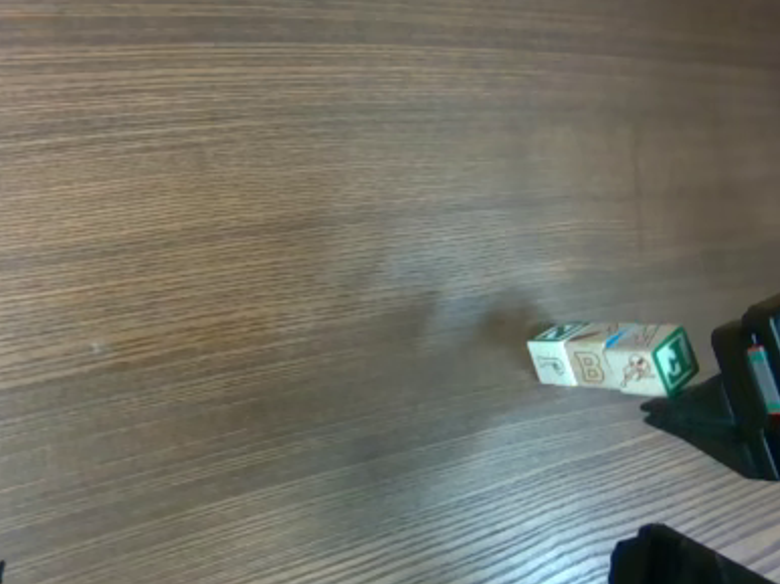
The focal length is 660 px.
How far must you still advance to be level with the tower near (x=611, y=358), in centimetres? About 24.9 centimetres.
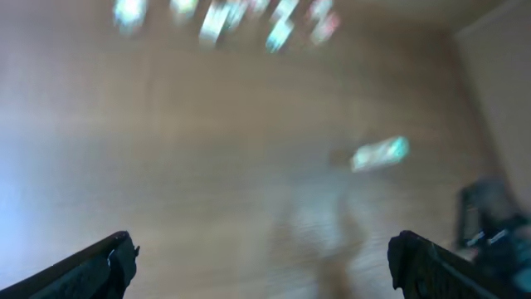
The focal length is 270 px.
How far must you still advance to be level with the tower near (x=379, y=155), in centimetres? About 34.8 centimetres.
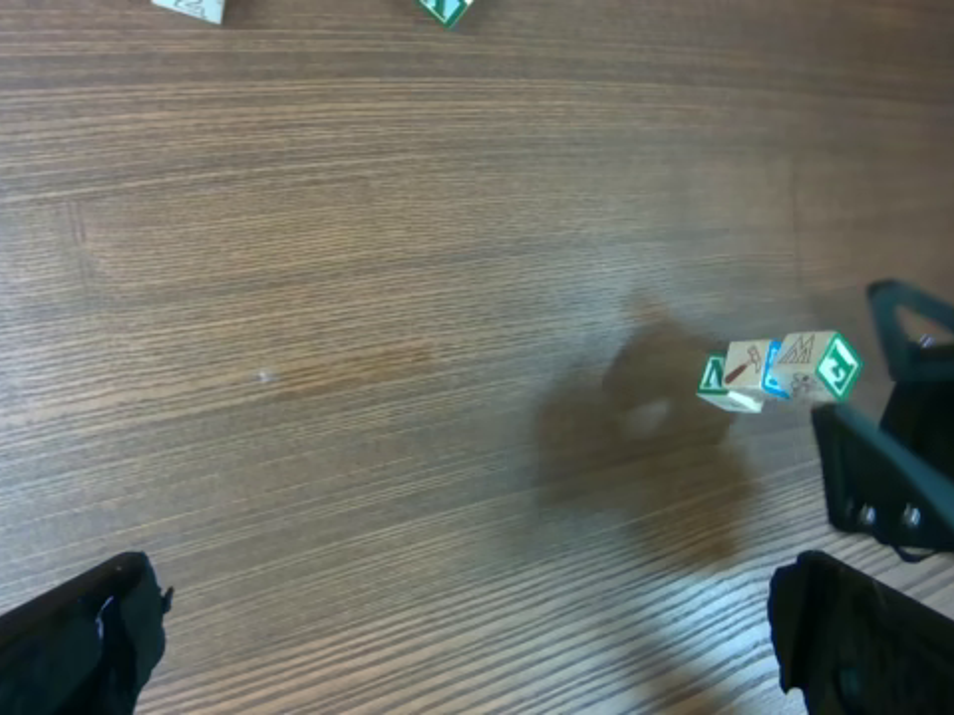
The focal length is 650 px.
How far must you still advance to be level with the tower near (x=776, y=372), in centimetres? About 25.1 centimetres.
